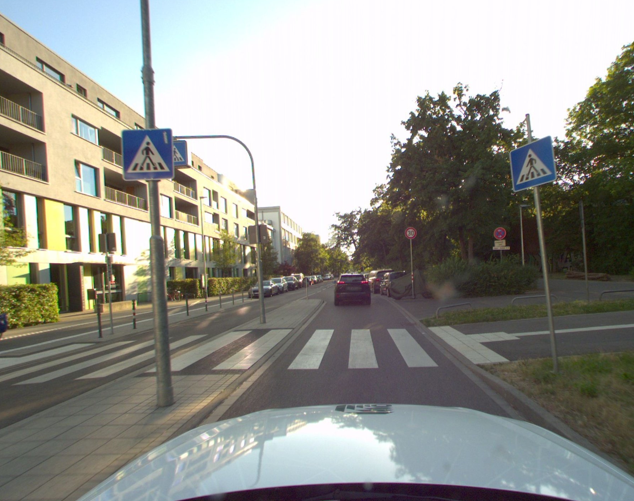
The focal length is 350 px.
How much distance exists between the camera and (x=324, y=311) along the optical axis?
1435cm

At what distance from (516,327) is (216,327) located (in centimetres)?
880

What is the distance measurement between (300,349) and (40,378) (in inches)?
177

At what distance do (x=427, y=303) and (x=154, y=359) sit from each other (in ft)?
37.0

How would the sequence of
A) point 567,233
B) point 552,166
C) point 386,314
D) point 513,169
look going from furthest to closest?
1. point 567,233
2. point 386,314
3. point 513,169
4. point 552,166

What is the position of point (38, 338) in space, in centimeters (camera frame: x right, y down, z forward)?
(-885, 284, 1223)

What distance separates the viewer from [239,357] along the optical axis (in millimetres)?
6625

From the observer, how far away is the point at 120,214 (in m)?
28.3

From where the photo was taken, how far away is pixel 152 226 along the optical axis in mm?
33475

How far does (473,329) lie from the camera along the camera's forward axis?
26.8 ft

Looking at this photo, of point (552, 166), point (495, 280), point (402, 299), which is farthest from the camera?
point (402, 299)

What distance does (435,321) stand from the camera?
9858 mm

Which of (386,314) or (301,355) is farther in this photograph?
(386,314)

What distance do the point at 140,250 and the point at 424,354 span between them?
29.3 metres

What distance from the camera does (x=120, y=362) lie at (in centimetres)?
725

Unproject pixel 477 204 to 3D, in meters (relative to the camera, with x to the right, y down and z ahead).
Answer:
(8.23, -2.29, 16.89)

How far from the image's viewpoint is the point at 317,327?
1008 centimetres

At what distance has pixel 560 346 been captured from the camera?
5787 millimetres

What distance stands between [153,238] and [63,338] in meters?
23.2

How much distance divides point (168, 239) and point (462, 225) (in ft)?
89.4

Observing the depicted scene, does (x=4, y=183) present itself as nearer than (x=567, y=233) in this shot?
Yes

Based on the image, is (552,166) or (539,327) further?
(539,327)

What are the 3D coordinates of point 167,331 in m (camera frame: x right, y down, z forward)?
(-4.88, 2.69, 12.12)
